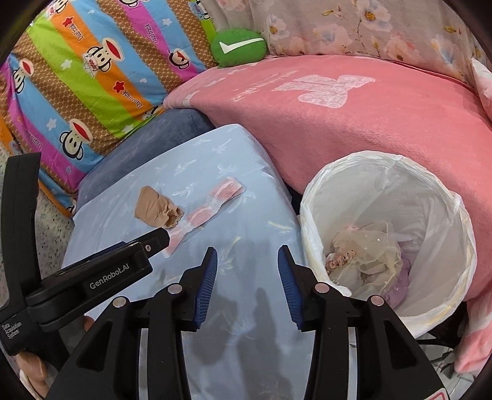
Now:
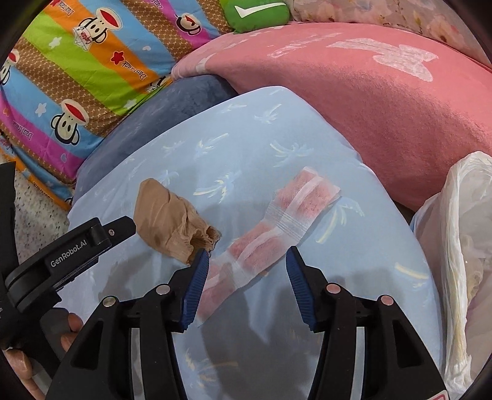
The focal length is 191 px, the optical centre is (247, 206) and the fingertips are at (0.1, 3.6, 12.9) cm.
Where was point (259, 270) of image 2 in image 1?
[197, 225]
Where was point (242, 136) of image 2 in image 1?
[203, 161]
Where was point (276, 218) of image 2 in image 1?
[210, 202]
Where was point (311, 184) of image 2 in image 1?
[226, 184]
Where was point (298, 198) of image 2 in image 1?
[219, 191]
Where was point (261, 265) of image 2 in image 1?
[198, 223]
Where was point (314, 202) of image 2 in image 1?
[226, 192]
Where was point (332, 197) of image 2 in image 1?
[237, 189]
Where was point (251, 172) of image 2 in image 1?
[204, 181]
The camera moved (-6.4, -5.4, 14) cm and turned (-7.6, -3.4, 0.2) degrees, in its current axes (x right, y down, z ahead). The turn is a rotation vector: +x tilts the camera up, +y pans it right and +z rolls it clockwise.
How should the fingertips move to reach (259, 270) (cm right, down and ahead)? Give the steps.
Same point in image 1: (197, 225)
Lens distortion: small
Corrected for the turn = (197, 225) rotated by (7.6, 3.4, -0.2) degrees = (209, 200)
Shift in y = 200 − 270 = -70 px
Pixels from centre = 200 − 206 = -6 px
Depth = (focal length × move down − pixels from centre × move ahead) ÷ shift = (191 × (-5.4) − (-6) × 14) ÷ (-70) = (-1031.4 − (-84)) ÷ (-70) = -947.4 ÷ (-70) = 13.5 cm
Right of the camera = (x − centre x) × depth ÷ focal length = (259 − 247) × 13.5 ÷ 191 = 0.8 cm
Down from the camera = (y − centre y) × depth ÷ focal length = (270 − 206) × 13.5 ÷ 191 = 4.5 cm
From the fingertips = (right, down, depth) − fingertips = (0.8, 4.5, 13.5) − (0.1, 3.6, 12.9) = (0.7, 0.9, 0.6) cm
Is that point where the fingertips would close? maybe
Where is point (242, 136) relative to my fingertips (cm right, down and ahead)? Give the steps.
Same point in image 1: (203, 161)
Lens distortion: too large to triangulate
Estimated depth ≈ 23.7 cm
Right of the camera ≈ -0.6 cm
Down from the camera ≈ -9.2 cm
From the fingertips = (right, down, depth) − fingertips = (-0.6, -9.2, 23.7) − (0.1, 3.6, 12.9) = (-0.7, -12.8, 10.8) cm
Is that point where the fingertips would close? no
